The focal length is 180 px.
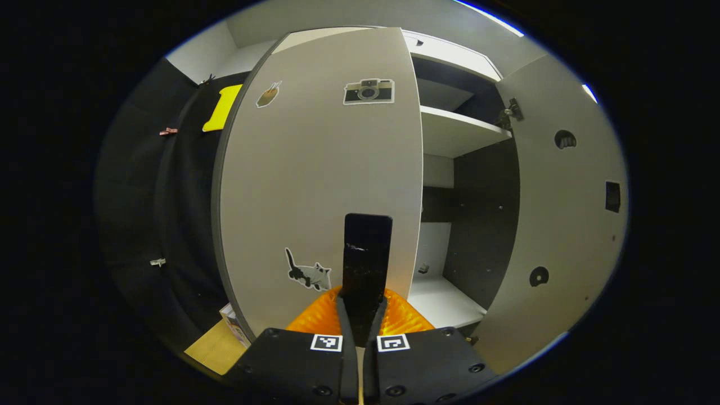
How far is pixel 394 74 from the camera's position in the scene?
0.476 ft

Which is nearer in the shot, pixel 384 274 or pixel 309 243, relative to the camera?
pixel 384 274

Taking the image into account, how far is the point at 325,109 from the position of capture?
0.476 ft

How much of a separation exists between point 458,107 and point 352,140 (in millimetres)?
207

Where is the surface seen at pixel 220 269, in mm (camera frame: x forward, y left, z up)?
(144, 155, -81)

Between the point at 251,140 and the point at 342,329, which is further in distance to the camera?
the point at 251,140

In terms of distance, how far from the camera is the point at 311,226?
0.146 m

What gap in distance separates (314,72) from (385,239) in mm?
209

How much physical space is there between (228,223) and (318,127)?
0.138 metres

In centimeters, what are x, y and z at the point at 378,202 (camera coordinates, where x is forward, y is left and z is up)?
(14.3, -1.6, 0.3)

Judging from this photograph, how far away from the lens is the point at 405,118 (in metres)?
0.143

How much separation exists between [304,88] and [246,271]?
224mm

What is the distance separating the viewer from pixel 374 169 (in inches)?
5.69

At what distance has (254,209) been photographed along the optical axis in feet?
0.478

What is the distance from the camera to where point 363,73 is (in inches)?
5.77

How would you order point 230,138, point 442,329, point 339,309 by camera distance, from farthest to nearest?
point 230,138 → point 339,309 → point 442,329

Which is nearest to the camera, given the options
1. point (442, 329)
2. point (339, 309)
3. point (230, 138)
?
point (442, 329)

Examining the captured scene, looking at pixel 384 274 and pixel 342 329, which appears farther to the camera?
pixel 384 274

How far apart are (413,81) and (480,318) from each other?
0.336 meters

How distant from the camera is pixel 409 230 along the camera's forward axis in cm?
14.2

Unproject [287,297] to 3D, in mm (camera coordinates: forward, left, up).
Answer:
(146, 71, -105)

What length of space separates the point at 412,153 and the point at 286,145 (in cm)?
11.2

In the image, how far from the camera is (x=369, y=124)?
145 millimetres
